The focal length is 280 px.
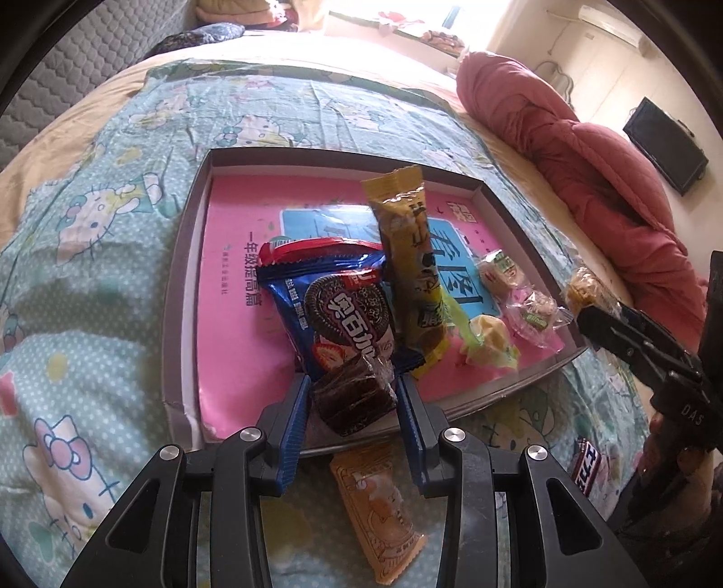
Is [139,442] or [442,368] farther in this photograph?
[442,368]

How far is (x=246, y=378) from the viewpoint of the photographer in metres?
0.130

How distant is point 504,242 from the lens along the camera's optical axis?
0.270m

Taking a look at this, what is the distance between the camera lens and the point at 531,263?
243 millimetres

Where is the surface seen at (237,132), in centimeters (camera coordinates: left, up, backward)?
(13.5, 20.2, -25.0)

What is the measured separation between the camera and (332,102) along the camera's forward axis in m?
0.356

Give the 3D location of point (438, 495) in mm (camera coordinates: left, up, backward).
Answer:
(-23, -52, -64)

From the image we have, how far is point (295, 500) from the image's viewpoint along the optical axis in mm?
107

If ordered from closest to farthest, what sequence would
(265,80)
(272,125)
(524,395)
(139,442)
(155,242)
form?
(139,442), (155,242), (524,395), (272,125), (265,80)

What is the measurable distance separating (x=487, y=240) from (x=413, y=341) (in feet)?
0.636

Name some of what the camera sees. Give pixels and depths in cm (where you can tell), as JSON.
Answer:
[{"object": "orange wafer pack", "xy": [379, 506], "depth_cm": 9.6}, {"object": "quilt", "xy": [91, 225]}, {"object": "clear-wrapped brownie", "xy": [355, 398]}]

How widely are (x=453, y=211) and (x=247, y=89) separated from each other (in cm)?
37.6

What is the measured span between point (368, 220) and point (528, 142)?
700mm

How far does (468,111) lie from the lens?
63.0 centimetres

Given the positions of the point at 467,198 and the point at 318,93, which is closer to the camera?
the point at 467,198

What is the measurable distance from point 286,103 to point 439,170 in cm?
25.0

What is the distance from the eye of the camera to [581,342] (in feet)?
0.626

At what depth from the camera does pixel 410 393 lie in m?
0.100
